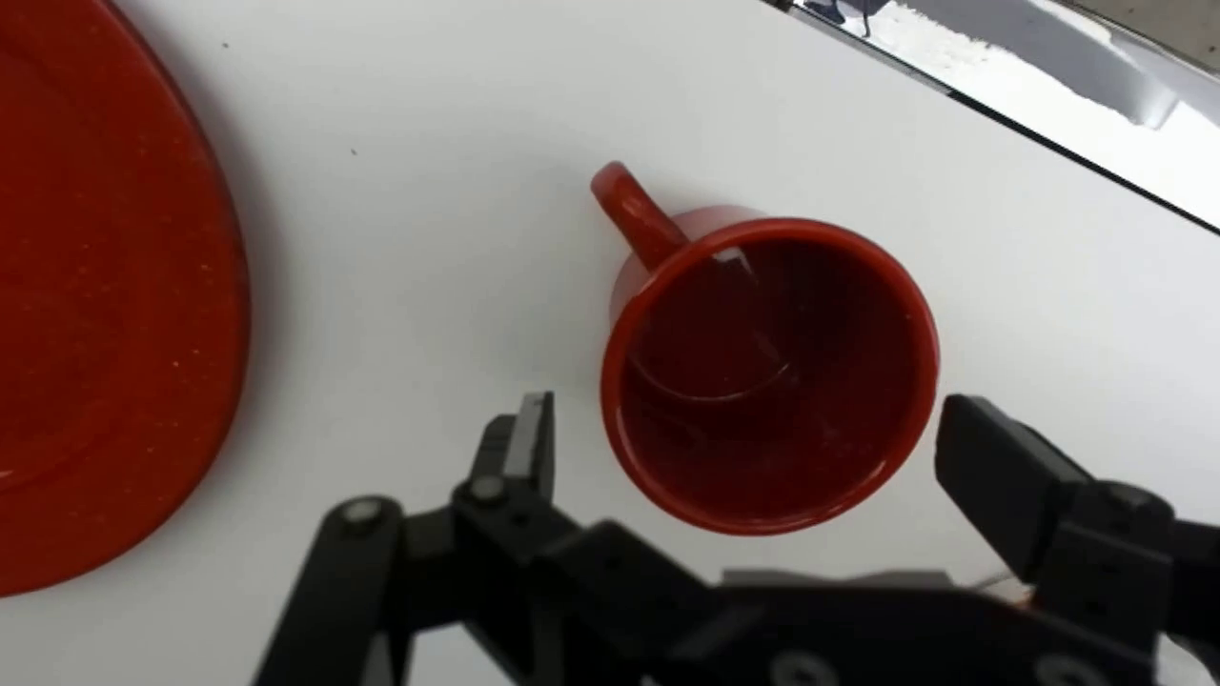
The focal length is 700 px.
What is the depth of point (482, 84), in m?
0.240
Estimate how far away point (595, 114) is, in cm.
24.5
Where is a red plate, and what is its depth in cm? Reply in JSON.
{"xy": [125, 298], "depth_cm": 25.3}
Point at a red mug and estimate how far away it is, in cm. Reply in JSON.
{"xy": [773, 358], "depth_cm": 26.9}
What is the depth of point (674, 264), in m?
0.182
